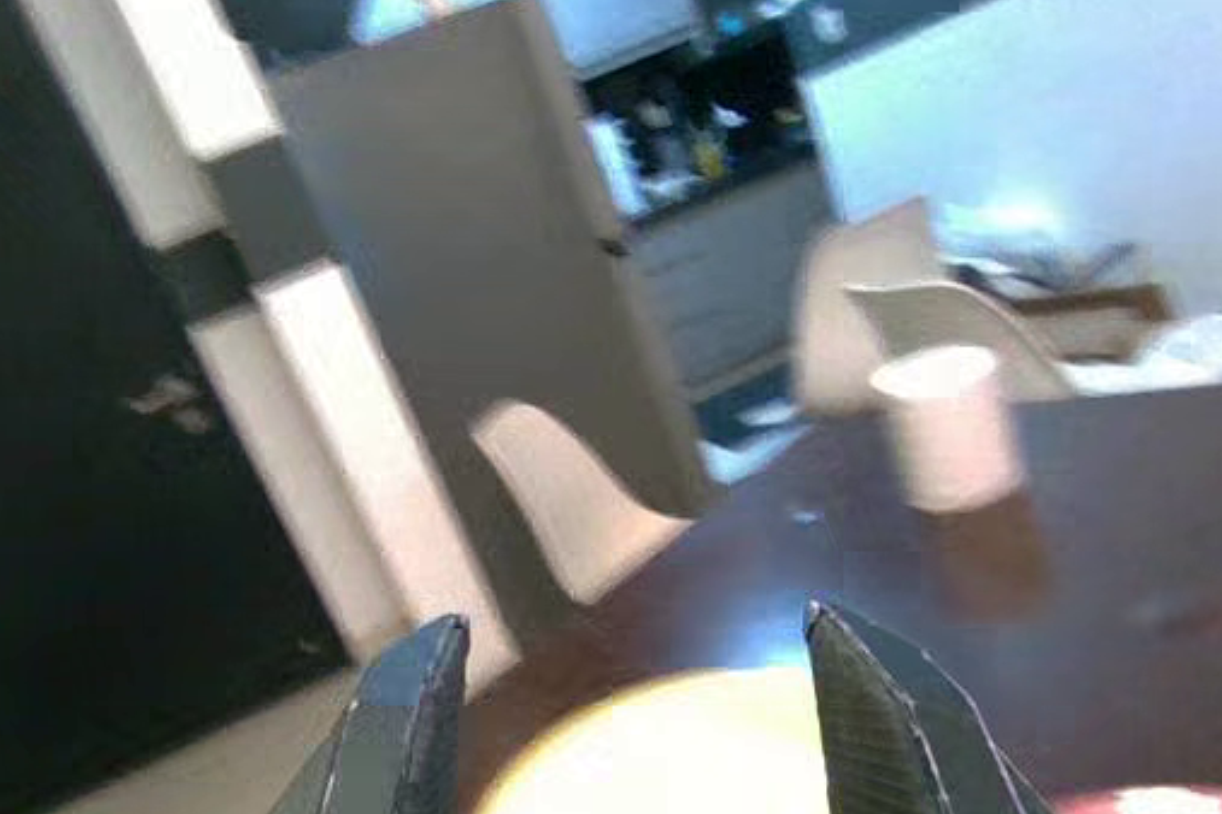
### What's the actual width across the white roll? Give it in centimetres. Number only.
8.3

